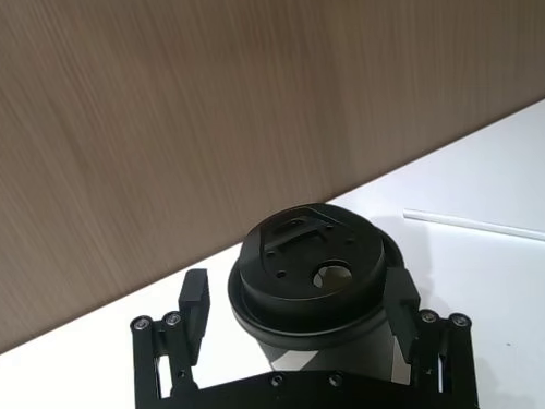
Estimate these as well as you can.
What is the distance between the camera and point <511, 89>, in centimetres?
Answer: 50.7 cm
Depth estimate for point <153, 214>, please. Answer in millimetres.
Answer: 374 mm
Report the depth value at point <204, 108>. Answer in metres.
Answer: 0.356 m
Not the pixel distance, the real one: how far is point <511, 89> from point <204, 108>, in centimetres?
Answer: 38.3 cm
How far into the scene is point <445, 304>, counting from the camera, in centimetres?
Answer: 29.9 cm
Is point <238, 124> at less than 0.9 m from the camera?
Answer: Yes
